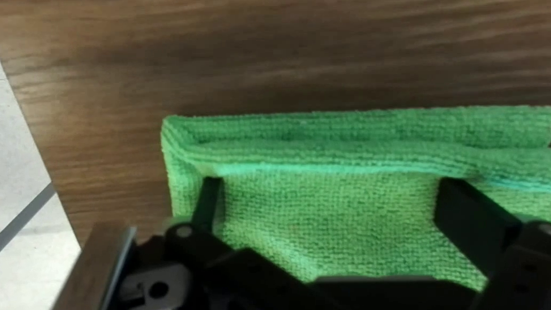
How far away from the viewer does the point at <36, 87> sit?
0.14 metres
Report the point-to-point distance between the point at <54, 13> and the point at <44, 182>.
0.99 metres
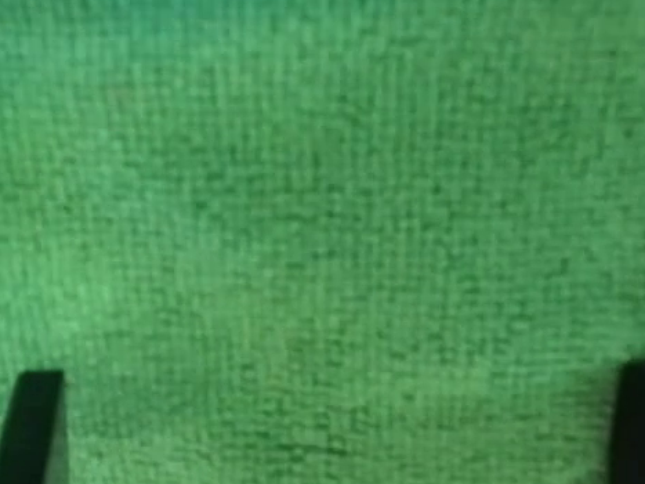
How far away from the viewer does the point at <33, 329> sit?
0.15 metres
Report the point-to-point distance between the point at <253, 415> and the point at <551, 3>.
0.08 metres
